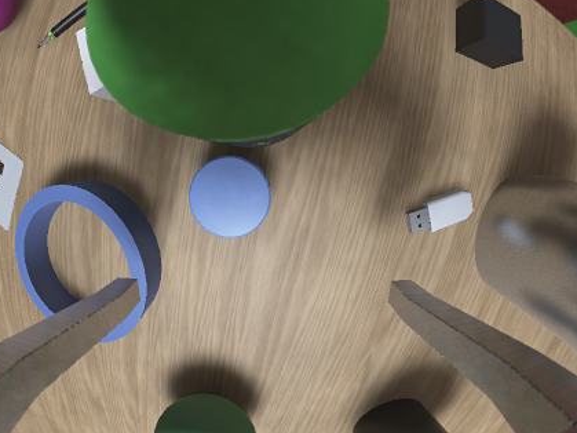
- Depth check: which is nearer the camera, the cylinder at x=230, y=196 or the bottle at x=234, y=47?
[a] the cylinder
[b] the bottle
- [b] the bottle
- nearer the camera? the block at x=489, y=32 or the spot at pixel x=29, y=130
[a] the block at x=489, y=32
[b] the spot at pixel x=29, y=130
- [a] the block at x=489, y=32
- whats closer to the camera the spot at pixel x=14, y=319 or the spot at pixel x=21, y=13
[a] the spot at pixel x=14, y=319
[b] the spot at pixel x=21, y=13
- [b] the spot at pixel x=21, y=13
